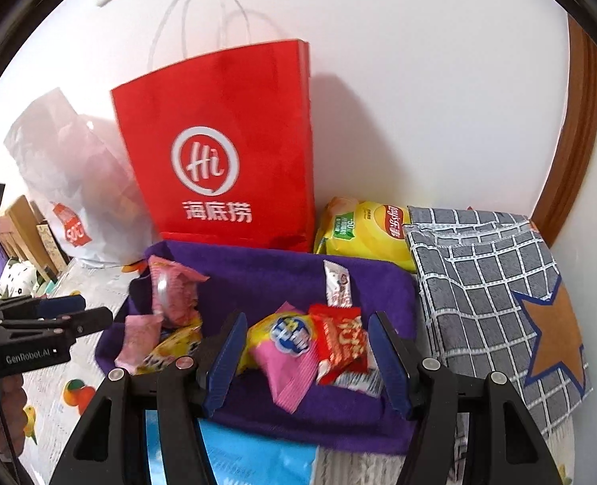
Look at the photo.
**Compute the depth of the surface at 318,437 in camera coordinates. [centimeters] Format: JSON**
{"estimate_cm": 14.5}

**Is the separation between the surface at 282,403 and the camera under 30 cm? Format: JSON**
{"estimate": true}

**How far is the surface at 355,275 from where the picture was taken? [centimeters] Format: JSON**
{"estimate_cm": 28.7}

